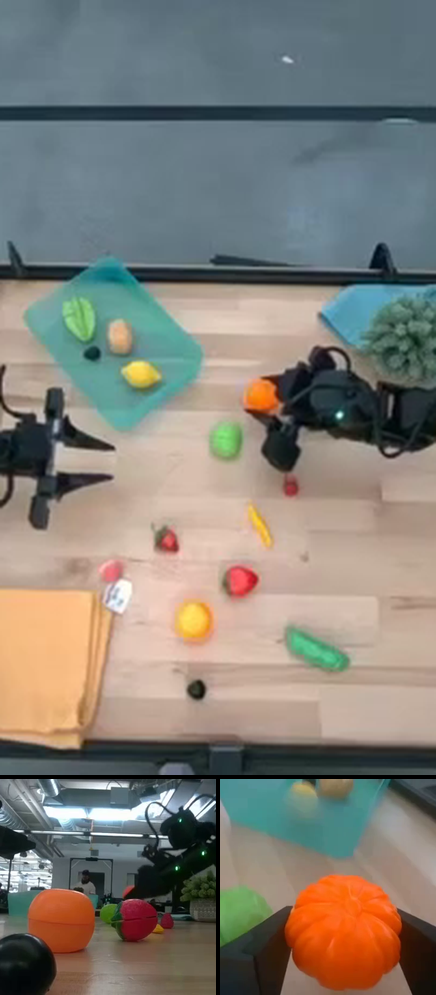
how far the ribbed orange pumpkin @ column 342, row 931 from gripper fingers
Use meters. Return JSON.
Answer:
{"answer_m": 0.034}
